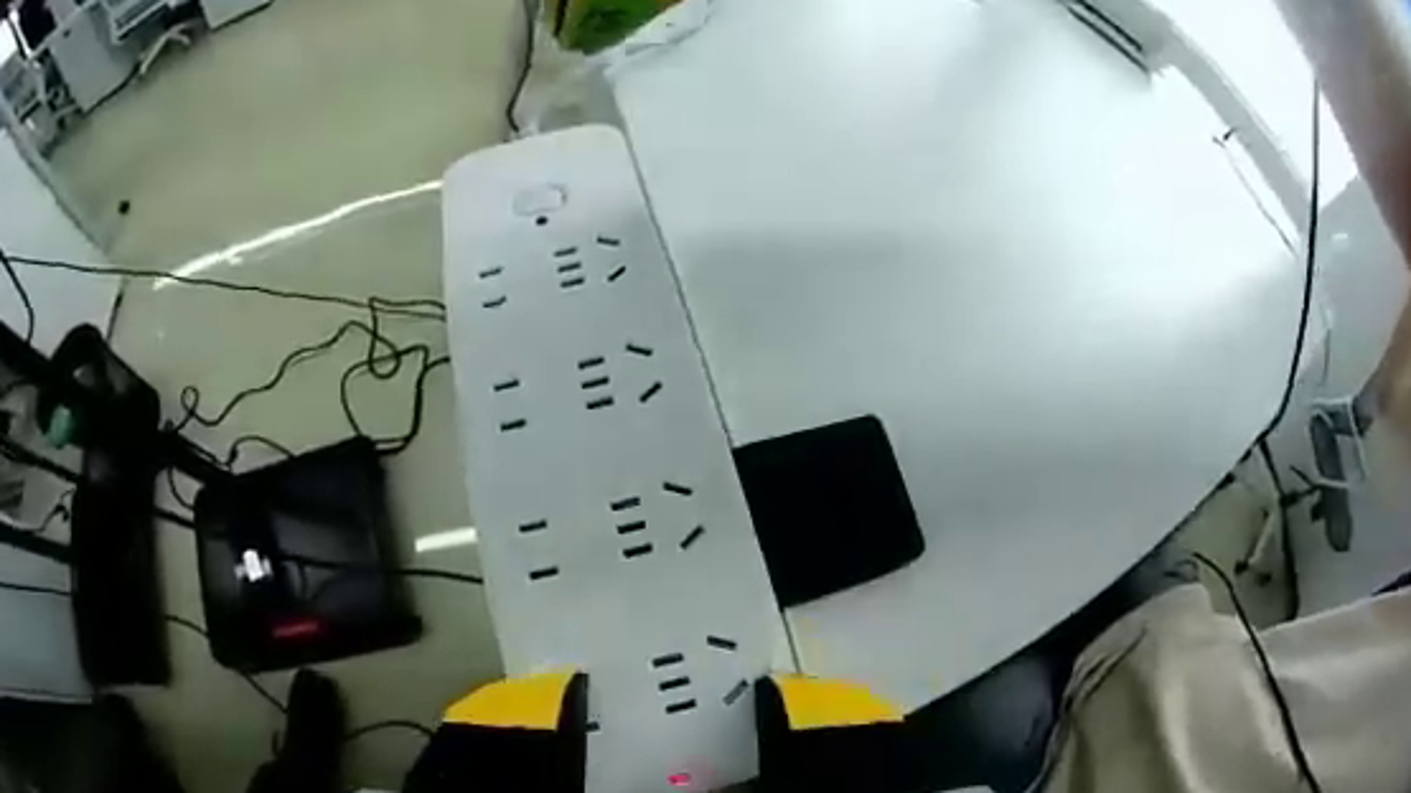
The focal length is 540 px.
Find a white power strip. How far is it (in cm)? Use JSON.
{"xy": [588, 468], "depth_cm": 14.3}
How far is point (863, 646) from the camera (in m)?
0.143
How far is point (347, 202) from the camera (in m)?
1.107
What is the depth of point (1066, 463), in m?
0.174
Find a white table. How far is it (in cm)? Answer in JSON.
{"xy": [1008, 252], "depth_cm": 21.4}
